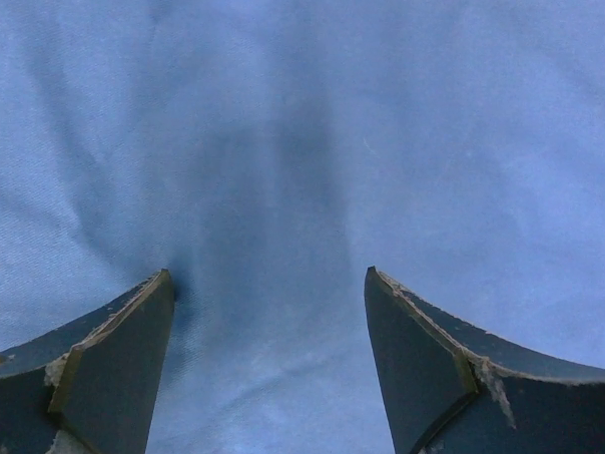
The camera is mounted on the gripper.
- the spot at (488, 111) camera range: 192 mm
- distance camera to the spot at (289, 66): 161 mm
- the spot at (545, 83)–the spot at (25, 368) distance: 221 mm
